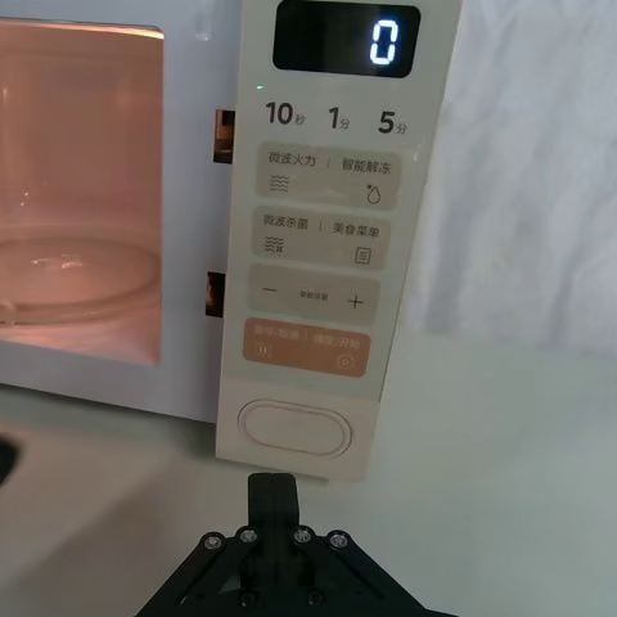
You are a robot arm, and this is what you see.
### Let me know the length of the button. [inches] Tell me briefly.
It measures roughly 2.3 inches.

